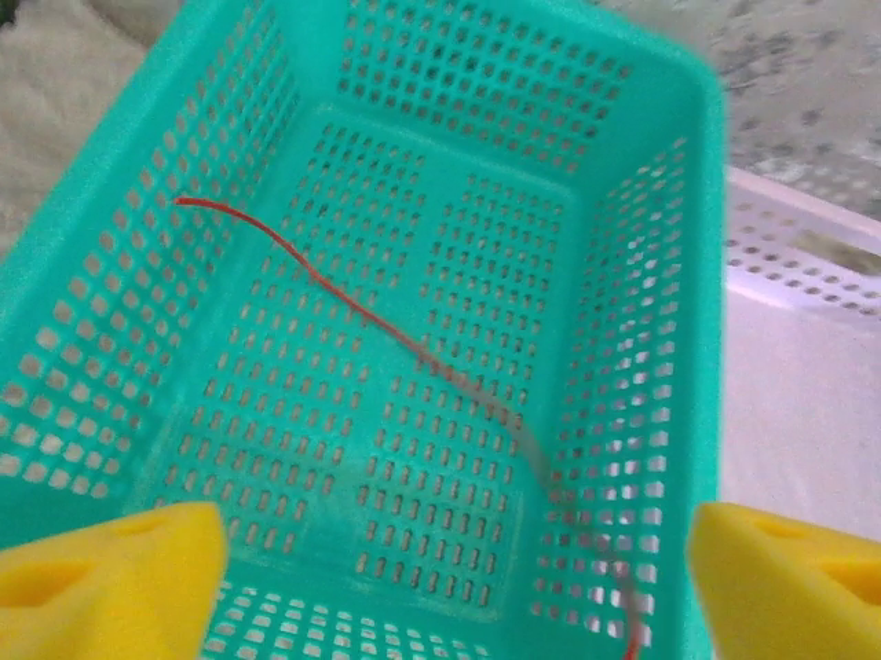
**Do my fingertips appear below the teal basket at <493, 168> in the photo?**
Yes.

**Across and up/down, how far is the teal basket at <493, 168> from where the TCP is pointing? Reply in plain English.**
Needs 2.6 centimeters to the right and 1.4 centimeters up to point at the teal basket at <493, 168>.

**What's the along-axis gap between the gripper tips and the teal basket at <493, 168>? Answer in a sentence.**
It's 30.6 centimeters.

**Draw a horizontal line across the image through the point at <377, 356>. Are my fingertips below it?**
Yes.

